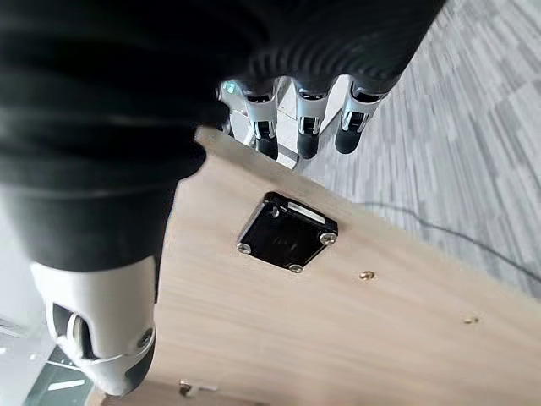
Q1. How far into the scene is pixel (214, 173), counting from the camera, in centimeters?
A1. Somewhere near 13.5cm.

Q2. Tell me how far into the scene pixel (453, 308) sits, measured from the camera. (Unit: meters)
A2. Roughly 0.200m.

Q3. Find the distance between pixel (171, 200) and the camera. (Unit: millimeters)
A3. 62mm or so.

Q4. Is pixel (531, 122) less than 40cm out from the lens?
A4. no

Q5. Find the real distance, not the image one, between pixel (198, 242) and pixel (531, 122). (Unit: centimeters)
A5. Looks like 114.2cm.

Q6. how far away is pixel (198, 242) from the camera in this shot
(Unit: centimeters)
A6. It's about 16.9cm away.

